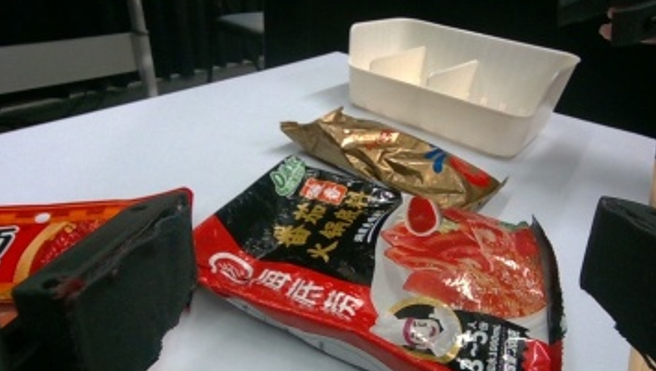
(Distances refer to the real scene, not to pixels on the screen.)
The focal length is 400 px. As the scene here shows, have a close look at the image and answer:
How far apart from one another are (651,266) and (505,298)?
0.425ft

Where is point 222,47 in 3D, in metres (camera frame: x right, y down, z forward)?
(-0.656, -0.868, 2.576)

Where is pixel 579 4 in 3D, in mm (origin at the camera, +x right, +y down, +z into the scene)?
(217, -156, 335)

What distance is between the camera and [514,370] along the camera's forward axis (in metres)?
0.159

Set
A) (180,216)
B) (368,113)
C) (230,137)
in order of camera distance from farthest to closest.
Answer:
(368,113) > (230,137) > (180,216)

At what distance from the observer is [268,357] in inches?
7.78

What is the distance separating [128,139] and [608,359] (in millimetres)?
407

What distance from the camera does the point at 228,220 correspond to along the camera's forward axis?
0.245m

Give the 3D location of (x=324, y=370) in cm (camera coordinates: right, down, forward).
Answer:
(-0.2, 9.0, 19.3)

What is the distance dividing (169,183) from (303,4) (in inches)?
49.48

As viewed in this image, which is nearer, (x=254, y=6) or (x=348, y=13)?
(x=348, y=13)

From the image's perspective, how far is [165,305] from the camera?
0.249ft

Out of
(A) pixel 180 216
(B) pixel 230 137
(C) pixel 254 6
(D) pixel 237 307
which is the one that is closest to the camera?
(A) pixel 180 216

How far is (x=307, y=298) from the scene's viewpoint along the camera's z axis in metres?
0.205

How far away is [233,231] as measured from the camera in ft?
0.804

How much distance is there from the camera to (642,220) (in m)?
0.074

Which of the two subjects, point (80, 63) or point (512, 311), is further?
point (80, 63)

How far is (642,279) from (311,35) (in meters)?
1.469

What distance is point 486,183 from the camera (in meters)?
0.316

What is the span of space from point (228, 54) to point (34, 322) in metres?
2.771

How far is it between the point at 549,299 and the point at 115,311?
20.1cm

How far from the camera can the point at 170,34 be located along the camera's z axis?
7.705ft

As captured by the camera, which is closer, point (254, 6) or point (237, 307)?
point (237, 307)
